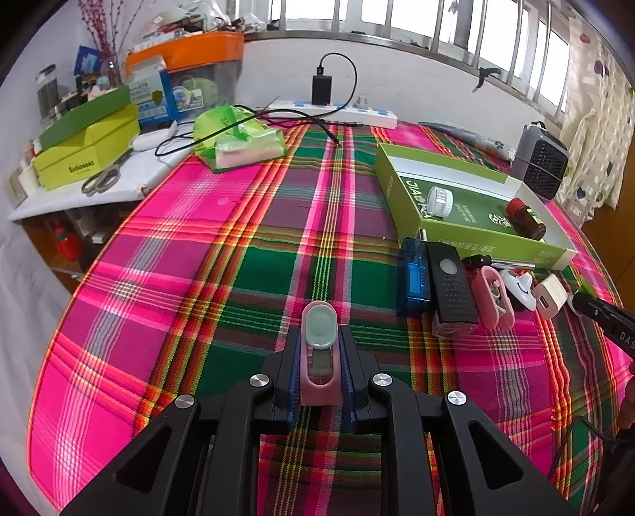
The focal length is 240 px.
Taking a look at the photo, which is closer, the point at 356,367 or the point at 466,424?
the point at 466,424

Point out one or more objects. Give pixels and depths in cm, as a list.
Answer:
- pink gadget (319,353): 10.3 cm

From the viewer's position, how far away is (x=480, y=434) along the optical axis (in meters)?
0.05

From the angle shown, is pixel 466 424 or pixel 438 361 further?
pixel 438 361

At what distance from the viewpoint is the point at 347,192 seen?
229 millimetres

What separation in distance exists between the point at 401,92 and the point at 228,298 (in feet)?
2.26

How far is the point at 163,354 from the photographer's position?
0.12 m

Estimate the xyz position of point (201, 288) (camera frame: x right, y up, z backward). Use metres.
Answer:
(-0.075, -0.012, -0.148)

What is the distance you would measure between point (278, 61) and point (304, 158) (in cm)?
47.6

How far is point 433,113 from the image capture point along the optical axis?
54.3 centimetres

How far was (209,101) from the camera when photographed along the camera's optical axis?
0.42 m

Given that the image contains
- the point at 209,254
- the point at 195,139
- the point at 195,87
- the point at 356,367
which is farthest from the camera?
the point at 195,87

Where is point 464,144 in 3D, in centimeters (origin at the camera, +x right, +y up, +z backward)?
(34.1, 29.0, -43.5)

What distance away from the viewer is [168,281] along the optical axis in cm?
14.9

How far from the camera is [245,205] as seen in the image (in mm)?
208

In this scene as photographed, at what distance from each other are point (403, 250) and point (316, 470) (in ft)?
0.46

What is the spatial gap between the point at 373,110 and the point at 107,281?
20.46 inches

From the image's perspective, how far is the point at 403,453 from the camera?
0.04 meters
